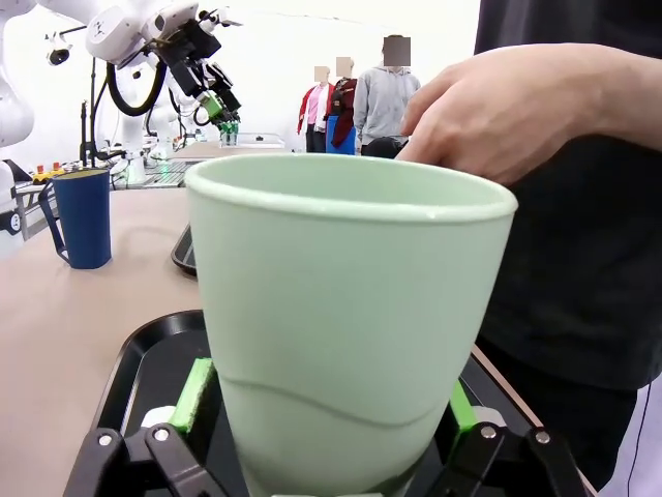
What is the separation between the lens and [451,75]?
21.6 cm

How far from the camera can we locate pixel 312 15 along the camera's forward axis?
155.59 inches

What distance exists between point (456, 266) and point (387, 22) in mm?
5237

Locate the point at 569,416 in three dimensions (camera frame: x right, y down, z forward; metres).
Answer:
(0.236, 0.159, 0.296)

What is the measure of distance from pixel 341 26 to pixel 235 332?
16.323ft

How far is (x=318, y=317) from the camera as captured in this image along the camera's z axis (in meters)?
0.063

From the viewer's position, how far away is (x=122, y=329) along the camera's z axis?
299mm

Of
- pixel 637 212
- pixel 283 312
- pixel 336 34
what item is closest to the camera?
pixel 283 312

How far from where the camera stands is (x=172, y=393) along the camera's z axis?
22.9cm

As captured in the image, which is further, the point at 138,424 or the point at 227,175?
the point at 138,424

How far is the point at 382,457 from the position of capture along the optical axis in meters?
0.085

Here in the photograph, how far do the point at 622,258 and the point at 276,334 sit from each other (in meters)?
0.326

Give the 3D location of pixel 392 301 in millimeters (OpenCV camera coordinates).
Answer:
(10, 7, 62)

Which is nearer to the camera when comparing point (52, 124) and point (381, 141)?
point (381, 141)

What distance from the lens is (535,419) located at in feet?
0.694

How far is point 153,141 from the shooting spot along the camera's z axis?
7.199 ft

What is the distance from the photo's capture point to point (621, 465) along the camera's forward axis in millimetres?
954

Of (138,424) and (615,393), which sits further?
(615,393)

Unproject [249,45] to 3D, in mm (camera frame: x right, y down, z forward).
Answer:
(-982, -2514, 3865)

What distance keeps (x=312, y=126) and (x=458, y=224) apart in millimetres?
4158

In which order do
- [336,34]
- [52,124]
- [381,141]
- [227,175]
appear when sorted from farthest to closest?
1. [336,34]
2. [52,124]
3. [381,141]
4. [227,175]

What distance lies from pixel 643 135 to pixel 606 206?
105 millimetres

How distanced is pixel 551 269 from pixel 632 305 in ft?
0.290
